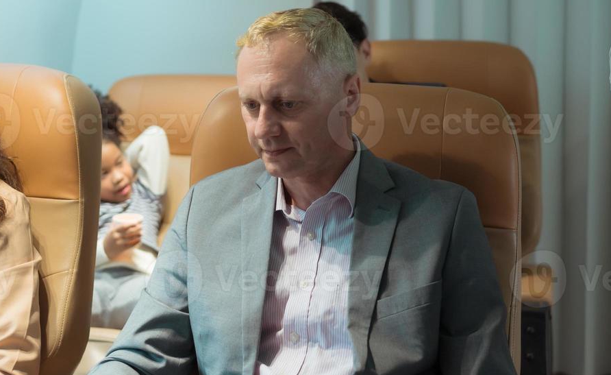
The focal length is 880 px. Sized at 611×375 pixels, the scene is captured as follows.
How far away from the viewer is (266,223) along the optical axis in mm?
1685

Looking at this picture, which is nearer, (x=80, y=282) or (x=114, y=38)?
(x=80, y=282)

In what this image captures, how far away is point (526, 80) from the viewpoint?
2929 millimetres

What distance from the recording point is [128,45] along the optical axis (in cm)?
451

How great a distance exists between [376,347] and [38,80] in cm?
97

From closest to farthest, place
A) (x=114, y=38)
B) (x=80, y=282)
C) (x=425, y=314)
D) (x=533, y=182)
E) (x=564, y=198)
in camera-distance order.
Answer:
(x=425, y=314)
(x=80, y=282)
(x=533, y=182)
(x=564, y=198)
(x=114, y=38)

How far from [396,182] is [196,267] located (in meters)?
0.42

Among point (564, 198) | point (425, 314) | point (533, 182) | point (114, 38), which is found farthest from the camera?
point (114, 38)

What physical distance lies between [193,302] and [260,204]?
23cm

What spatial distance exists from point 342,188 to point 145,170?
1769 millimetres

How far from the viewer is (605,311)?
3531mm

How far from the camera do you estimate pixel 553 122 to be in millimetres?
3487

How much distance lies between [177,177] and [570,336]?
1.68 meters

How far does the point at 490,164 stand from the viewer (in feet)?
5.96

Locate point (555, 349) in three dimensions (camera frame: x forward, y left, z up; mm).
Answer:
(3597, -990, -640)

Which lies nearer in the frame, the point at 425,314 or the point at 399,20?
the point at 425,314

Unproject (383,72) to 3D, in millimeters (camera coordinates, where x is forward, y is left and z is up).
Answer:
(3115, -274, 407)

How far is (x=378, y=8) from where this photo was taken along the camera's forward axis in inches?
156

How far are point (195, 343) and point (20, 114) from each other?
680 millimetres

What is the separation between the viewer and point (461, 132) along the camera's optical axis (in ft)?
6.02

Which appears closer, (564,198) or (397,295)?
(397,295)

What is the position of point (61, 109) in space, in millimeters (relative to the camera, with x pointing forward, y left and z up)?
(1905, 535, 171)

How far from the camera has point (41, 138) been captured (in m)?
1.94
